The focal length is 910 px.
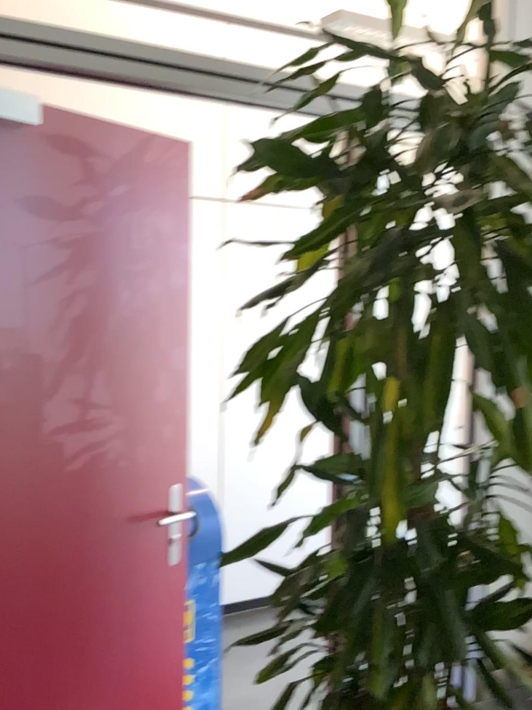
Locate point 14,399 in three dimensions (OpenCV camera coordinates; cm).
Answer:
(-58, 11, 216)

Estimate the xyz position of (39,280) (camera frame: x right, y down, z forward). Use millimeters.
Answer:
(-534, -176, 2202)

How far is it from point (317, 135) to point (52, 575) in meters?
1.27

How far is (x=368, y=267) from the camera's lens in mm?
1672

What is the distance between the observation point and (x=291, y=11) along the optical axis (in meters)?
4.68

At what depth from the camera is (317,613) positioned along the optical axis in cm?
164

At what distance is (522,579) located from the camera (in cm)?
180

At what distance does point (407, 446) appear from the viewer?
1.52m

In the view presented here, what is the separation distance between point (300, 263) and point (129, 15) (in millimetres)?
2880

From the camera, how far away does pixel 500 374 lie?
173 cm

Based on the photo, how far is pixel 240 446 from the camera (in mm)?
4664

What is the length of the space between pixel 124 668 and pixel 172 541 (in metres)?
0.38

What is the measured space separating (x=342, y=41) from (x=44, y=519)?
1.31 meters

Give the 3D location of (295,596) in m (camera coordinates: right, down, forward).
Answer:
(0.06, 0.47, 1.75)

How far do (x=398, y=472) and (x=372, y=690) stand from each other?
42 centimetres

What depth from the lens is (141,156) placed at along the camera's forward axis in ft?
8.12

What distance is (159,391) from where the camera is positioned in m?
2.60
